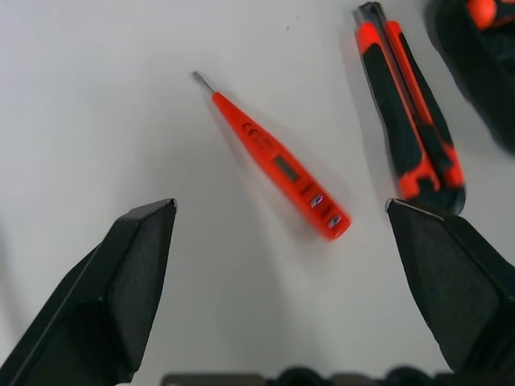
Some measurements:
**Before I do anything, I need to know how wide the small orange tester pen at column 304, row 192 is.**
1.6 cm.

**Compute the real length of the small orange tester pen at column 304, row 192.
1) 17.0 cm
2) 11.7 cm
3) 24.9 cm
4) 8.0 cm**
2

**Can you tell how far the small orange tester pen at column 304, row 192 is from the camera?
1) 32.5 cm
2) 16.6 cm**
2

